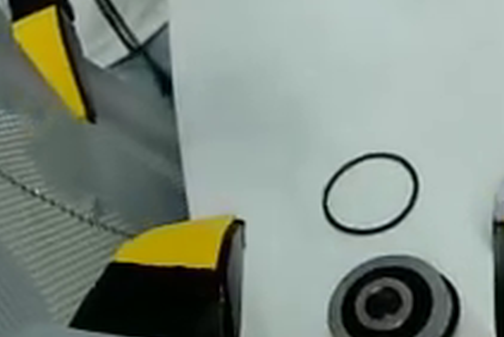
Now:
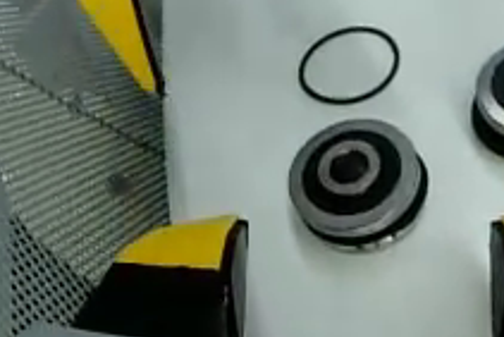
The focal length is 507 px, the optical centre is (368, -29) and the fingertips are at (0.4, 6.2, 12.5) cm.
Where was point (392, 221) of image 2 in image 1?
out of view
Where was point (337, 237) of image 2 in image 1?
out of view
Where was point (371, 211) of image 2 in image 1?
out of view
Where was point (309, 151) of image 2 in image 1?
[344, 289]
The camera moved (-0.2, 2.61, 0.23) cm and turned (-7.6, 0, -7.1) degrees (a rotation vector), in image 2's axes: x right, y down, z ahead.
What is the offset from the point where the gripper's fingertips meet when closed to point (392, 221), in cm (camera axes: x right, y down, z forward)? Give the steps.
Match in image 1: out of view, so can't triangulate
Depth by eye ≈ 13.5 cm
Right of the camera ≈ 0.7 cm
Down from the camera ≈ 7.3 cm
Offset = (right, down, depth) - fingertips = (0.7, 7.3, 13.5) - (0.4, 6.2, 12.5) = (0.3, 1.1, 1.0) cm
Would the fingertips close on that exact spot? maybe
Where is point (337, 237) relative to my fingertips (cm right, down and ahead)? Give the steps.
Match in image 1: out of view, so can't triangulate
Depth by eye ≈ 13.5 cm
Right of the camera ≈ -0.9 cm
Down from the camera ≈ 7.9 cm
Offset = (right, down, depth) - fingertips = (-0.9, 7.9, 13.5) - (0.4, 6.2, 12.5) = (-1.3, 1.7, 1.0) cm
Would the fingertips close on that exact spot? maybe
